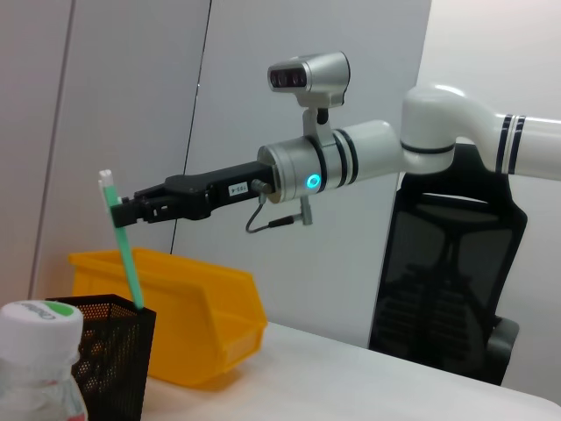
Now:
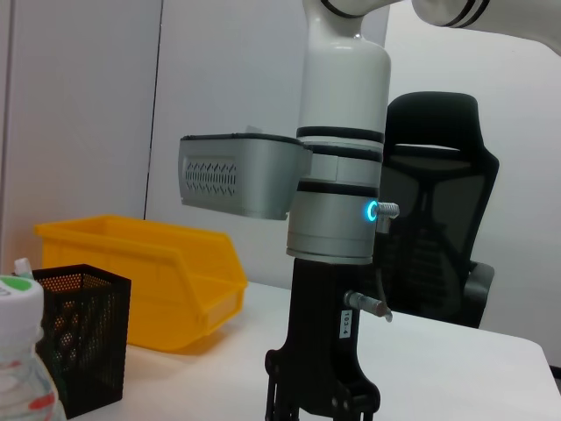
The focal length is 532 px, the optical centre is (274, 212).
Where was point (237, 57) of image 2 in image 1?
[271, 103]
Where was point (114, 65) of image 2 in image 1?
[154, 106]
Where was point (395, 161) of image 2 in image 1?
[421, 210]
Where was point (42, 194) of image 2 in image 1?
[78, 224]
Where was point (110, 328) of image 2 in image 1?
[133, 358]
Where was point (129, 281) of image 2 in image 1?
[154, 313]
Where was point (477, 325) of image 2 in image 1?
[499, 383]
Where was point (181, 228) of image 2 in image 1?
[207, 265]
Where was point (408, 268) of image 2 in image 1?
[431, 319]
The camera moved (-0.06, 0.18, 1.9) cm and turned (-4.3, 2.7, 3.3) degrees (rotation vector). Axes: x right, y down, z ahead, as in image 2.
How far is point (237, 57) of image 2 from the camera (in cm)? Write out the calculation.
Match in image 1: (271, 103)
Lens distortion: small
With the camera's turn undone = (271, 103) rotated by (4.3, -2.7, -3.3) degrees = (238, 62)
Shift in y = 62 - 57 = 5 px, too small to triangulate
Estimated depth ≈ 93.5 cm
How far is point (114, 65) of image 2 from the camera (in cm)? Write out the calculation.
Match in image 1: (154, 106)
Lens distortion: small
With the camera's turn undone = (154, 106) rotated by (4.3, -2.7, -3.3) degrees = (118, 70)
Shift in y = 70 - 65 = 5 px, too small to triangulate
Estimated depth ≈ 81.6 cm
